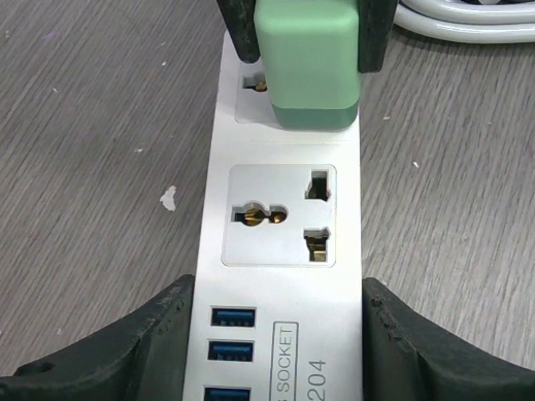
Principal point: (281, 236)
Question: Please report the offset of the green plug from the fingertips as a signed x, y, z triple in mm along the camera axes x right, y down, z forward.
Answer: (8, -69, -47)

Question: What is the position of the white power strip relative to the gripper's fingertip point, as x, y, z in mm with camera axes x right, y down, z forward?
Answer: (0, 23, -33)

